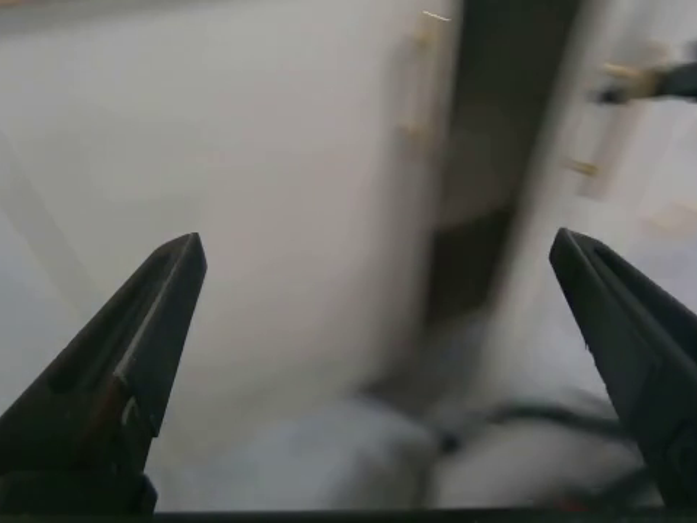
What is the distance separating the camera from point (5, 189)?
1.029 ft

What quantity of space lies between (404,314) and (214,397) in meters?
0.30

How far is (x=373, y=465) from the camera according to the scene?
79.9 cm

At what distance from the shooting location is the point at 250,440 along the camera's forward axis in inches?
31.03

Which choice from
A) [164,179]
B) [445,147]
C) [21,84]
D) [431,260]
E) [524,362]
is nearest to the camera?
[21,84]

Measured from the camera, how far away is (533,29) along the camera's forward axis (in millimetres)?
442

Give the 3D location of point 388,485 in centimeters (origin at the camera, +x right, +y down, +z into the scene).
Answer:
(6.6, 37.4, 77.8)

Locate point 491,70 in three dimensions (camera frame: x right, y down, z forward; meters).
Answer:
(0.137, -0.183, 0.451)

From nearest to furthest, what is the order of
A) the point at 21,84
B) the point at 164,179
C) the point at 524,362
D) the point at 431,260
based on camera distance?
1. the point at 21,84
2. the point at 164,179
3. the point at 431,260
4. the point at 524,362

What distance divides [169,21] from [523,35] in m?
0.32

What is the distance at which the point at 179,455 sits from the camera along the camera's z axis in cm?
71.3

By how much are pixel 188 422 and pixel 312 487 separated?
25.3 centimetres

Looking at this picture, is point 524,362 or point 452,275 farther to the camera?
point 524,362

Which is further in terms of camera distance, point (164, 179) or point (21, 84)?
point (164, 179)

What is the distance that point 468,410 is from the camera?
0.87m

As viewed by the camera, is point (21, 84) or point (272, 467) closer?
point (21, 84)

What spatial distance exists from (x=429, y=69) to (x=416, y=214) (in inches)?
6.91

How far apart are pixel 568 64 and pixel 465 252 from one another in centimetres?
26.8

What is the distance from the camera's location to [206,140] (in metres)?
0.36

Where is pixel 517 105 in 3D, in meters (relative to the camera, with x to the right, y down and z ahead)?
(0.179, -0.165, 0.500)

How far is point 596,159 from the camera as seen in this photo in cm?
64.8

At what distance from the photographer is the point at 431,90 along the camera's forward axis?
0.43 meters

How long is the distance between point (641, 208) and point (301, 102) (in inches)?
27.82
